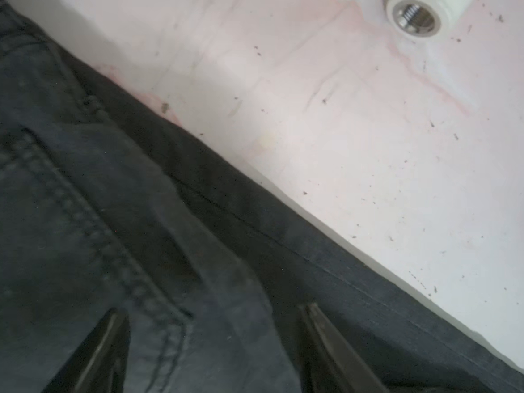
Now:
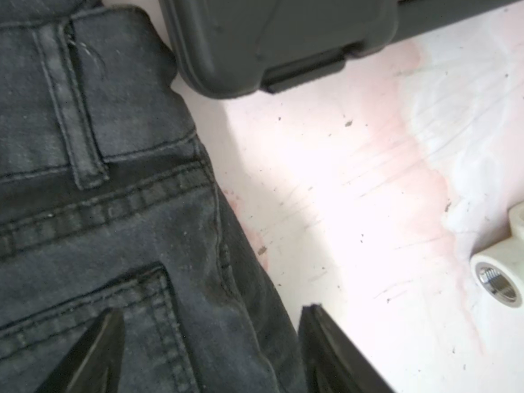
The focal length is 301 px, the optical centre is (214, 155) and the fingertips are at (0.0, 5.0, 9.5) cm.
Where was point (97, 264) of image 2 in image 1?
out of view
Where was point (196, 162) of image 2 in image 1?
[21, 31]
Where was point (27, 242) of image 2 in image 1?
out of view
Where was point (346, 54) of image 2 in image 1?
out of view
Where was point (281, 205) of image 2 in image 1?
[157, 56]
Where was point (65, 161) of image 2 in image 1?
out of view
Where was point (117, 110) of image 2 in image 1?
out of view
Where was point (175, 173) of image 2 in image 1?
out of view
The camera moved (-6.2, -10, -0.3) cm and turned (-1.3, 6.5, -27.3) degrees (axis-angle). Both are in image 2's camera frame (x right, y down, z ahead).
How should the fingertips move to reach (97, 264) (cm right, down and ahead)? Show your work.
In image 1: out of view, so can't triangulate
Estimated depth ≈ 12.8 cm
Right of the camera ≈ -5.0 cm
Down from the camera ≈ 4.4 cm
Offset = (right, down, depth) − fingertips = (-5.0, 4.4, 12.8) − (0.0, 5.0, 9.5) = (-5.0, -0.6, 3.3) cm
If I closed now, would that point be between the fingertips? no
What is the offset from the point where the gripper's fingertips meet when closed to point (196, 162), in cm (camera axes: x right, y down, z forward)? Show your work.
In image 1: (21, 31)
Lens distortion: small
With the camera's turn undone = (21, 31) rotated by (1.3, -6.5, 27.3) degrees = (57, -76)
Disparity in y = -76 − 162 = -238 px
Pixels from centre = -76 − 155 = -231 px
Depth = (focal length × move down − pixels from centre × move ahead) / disparity = (301 × (-10) − (-231) × (-0.3)) / (-238) = (-3010 − 69.3) / (-238) = -3079.3 / (-238) = 12.9 cm
Right of the camera = (x − centre x) × depth / focal length = (196 − 214) × 12.9 / 301 = -0.8 cm
Down from the camera = (y − centre y) × depth / focal length = (162 − 155) × 12.9 / 301 = 0.3 cm
Offset = (right, down, depth) − fingertips = (-0.8, 0.3, 12.9) − (0.0, 5.0, 9.5) = (-0.8, -4.7, 3.4) cm
If I closed now, would that point be between the fingertips? no
